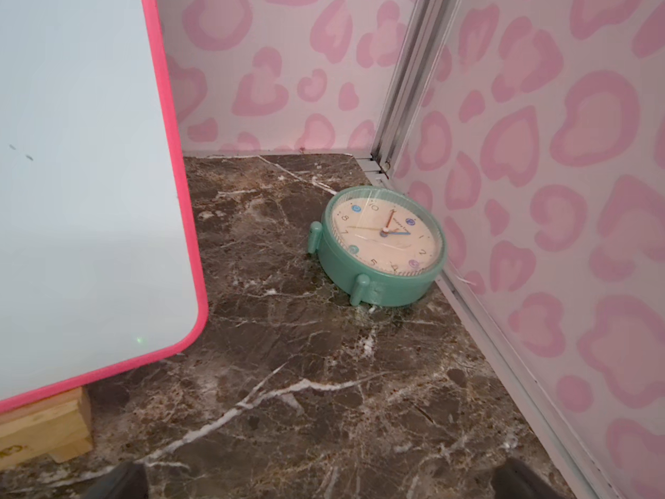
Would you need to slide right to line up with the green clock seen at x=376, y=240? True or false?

True

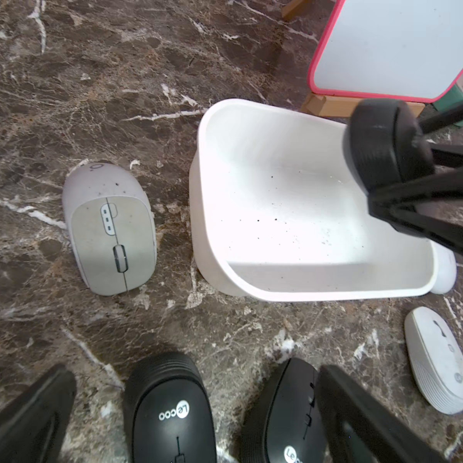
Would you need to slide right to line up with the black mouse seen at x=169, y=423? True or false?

False

